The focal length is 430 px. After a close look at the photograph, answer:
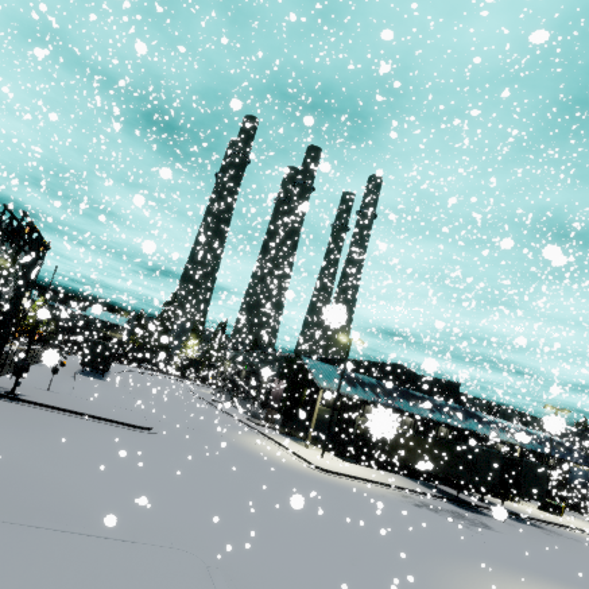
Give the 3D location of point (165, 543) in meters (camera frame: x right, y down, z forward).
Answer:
(-3.25, 6.29, 10.29)

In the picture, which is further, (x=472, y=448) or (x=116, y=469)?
(x=472, y=448)

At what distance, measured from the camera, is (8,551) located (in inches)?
308

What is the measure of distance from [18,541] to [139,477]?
773 centimetres

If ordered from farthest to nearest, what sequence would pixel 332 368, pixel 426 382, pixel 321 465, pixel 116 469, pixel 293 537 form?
1. pixel 426 382
2. pixel 332 368
3. pixel 321 465
4. pixel 116 469
5. pixel 293 537

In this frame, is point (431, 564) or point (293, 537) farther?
point (431, 564)

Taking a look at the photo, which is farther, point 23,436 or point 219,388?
point 219,388

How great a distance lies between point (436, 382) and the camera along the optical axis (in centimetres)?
5115

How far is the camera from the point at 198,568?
9676mm

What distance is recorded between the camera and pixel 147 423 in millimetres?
26001

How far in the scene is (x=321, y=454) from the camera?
112 ft

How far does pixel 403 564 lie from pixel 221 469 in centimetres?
950

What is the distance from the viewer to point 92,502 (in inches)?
478

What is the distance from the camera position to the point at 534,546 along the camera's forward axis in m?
25.7

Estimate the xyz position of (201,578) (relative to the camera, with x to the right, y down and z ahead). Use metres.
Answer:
(-2.10, 6.40, 9.23)

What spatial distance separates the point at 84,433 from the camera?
19.9 meters

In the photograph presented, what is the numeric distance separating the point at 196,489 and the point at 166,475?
1.62 m

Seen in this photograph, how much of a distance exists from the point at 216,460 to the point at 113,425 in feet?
20.7

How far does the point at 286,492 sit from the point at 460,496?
21.3 m

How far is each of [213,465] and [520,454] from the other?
5614 cm

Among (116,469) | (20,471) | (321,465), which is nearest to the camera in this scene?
(20,471)

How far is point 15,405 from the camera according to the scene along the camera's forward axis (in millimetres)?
21452

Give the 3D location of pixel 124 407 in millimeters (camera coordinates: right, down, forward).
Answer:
(-12193, 8273, 29521)
